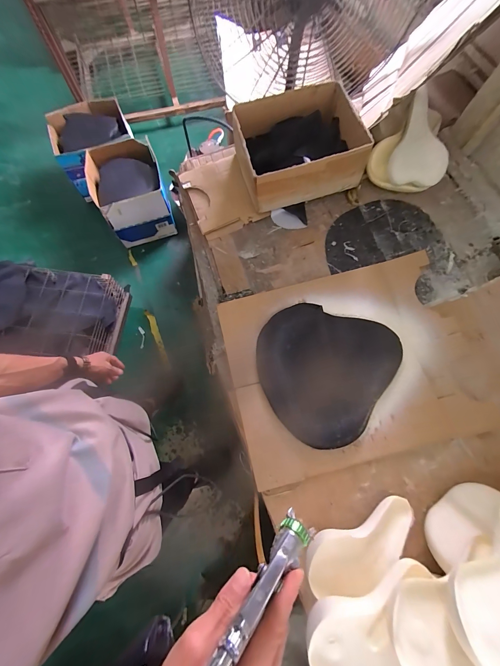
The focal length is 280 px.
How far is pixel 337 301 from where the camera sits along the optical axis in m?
0.759

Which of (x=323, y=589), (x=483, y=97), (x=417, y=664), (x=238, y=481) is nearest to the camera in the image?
(x=417, y=664)

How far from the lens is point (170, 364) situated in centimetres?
154.3

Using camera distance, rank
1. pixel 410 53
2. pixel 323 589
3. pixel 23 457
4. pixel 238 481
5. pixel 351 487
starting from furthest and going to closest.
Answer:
pixel 238 481
pixel 410 53
pixel 351 487
pixel 323 589
pixel 23 457

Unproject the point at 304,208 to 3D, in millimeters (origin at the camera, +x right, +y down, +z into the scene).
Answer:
(168, -383, 841)

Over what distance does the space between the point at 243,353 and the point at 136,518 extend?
17.04 inches

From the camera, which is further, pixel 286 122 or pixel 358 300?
pixel 286 122

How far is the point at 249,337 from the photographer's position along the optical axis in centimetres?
76.8

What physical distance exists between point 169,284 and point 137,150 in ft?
2.679

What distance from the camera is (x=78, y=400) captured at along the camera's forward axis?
0.433 metres

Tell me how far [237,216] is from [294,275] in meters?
0.254

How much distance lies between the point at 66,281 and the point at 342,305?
1.306 metres

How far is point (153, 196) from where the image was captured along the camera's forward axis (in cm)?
142.9

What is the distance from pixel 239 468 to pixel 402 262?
45.24 inches

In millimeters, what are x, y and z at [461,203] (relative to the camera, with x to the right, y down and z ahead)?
(655, -403, 857)

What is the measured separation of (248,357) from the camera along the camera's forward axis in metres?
0.757

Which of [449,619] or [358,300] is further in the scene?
[358,300]

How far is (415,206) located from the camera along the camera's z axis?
85.4 centimetres

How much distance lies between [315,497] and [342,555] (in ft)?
0.355

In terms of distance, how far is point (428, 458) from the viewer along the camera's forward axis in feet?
2.207

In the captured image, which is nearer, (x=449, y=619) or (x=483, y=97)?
(x=449, y=619)

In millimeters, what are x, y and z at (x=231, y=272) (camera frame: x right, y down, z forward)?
(-55, -185, 820)

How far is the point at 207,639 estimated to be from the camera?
0.743ft
